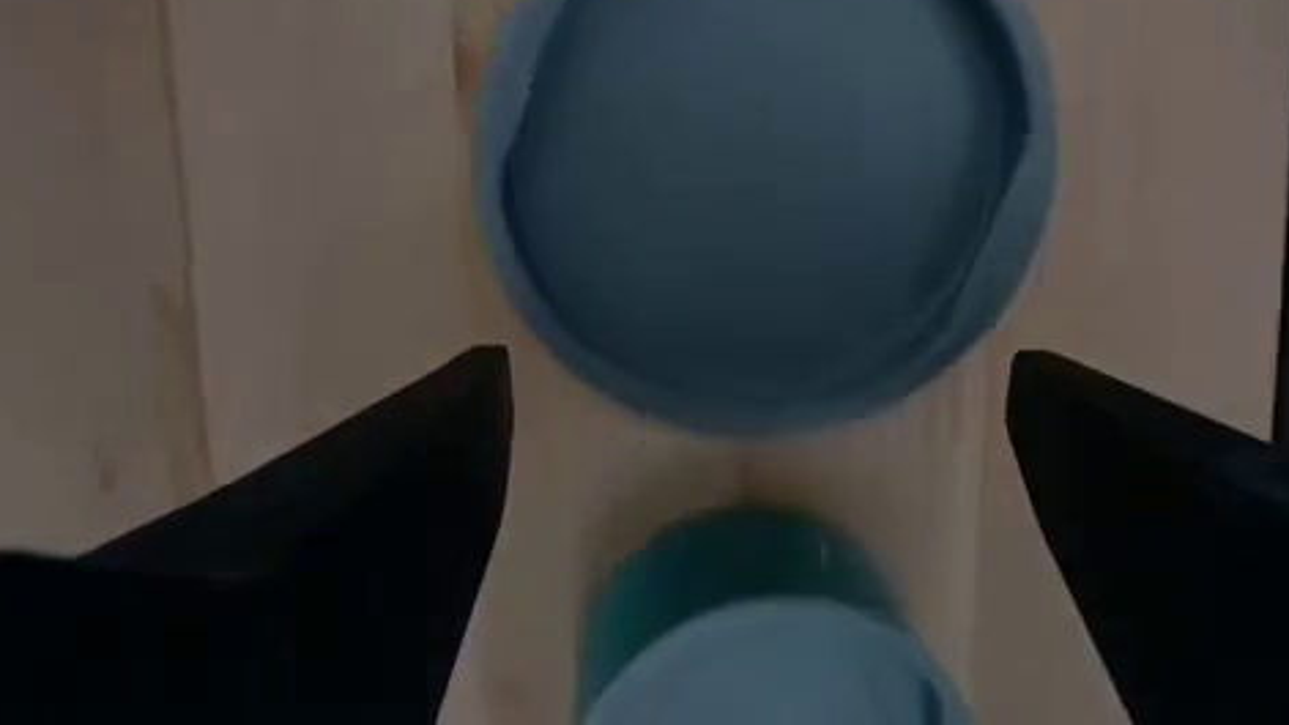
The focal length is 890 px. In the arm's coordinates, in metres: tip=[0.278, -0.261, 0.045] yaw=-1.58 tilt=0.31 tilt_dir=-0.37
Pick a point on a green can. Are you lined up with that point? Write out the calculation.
Green can: pixel (748, 630)
Spot straight below the gripper: (777, 395)
Offset right in the picture ~ -0.001 m
Offset up in the picture ~ -0.040 m
Picture right, in the arm's axes = (cos(yaw), sin(yaw)) = (cos(-1.58), sin(-1.58)) = (-0.009, -1.000)
Picture up, in the arm's axes = (-sin(yaw), cos(yaw)) = (1.000, -0.009)
Move = offset right * picture right + offset up * picture up = -0.001 * (-0.009, -1.000) + (-0.040) * (1.000, -0.009) = (-0.040, 0.001) m
Goal = tip + move = (0.278, -0.261) + (-0.040, 0.001) = (0.238, -0.260) m
Distance to move = sqrt((-0.040)**2 + 0.001**2) = 0.040 m
Lined up (within 0.02 m)? 0.040 >= 0.02, so no
